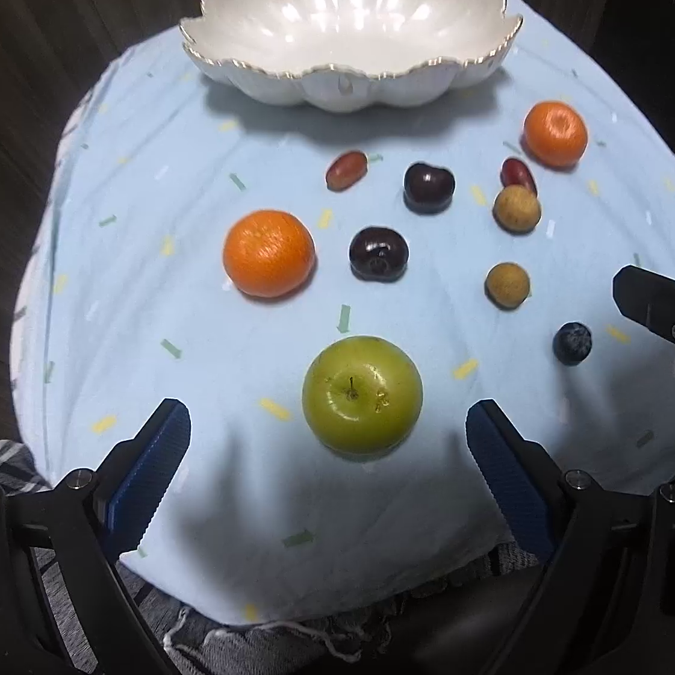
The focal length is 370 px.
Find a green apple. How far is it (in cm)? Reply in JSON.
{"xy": [361, 395], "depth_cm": 13.1}
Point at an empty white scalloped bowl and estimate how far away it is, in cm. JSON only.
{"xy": [351, 22], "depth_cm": 30.9}
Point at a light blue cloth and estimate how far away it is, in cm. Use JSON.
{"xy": [212, 350], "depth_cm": 18.7}
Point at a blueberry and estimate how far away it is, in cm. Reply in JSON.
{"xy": [572, 342], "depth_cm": 15.7}
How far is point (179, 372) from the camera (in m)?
0.183
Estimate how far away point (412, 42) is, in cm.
28.6
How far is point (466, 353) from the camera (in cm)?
17.2
